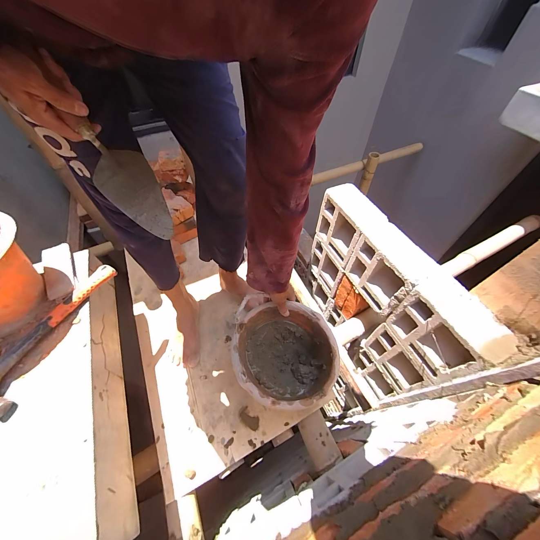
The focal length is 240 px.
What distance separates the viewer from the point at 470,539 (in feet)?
0.580

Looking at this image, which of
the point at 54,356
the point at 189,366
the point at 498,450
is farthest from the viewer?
the point at 189,366

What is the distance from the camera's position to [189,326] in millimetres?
723

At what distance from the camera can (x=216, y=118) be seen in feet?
1.366

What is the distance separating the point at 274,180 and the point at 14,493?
0.586 metres

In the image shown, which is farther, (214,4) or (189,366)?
(189,366)

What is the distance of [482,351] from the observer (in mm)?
454

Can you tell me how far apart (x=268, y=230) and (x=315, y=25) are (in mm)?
264

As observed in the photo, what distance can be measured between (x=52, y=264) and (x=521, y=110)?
1.557 metres

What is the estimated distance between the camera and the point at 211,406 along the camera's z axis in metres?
0.640

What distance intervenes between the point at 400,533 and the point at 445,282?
53.2 cm

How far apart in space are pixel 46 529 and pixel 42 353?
0.272 metres

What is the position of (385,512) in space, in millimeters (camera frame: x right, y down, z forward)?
(129, 271, 266)

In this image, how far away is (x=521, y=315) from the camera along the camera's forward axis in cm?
46.2

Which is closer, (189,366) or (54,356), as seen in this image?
(54,356)

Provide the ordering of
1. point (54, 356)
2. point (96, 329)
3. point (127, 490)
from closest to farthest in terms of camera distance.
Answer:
point (127, 490) → point (54, 356) → point (96, 329)

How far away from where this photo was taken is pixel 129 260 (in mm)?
965

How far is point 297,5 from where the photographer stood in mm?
162

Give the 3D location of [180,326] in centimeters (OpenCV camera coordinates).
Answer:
(-27.1, 17.2, 72.1)

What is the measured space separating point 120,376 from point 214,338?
0.276 metres

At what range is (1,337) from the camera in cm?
47.9

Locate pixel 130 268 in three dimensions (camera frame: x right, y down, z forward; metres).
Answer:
(-0.557, -0.004, 0.946)
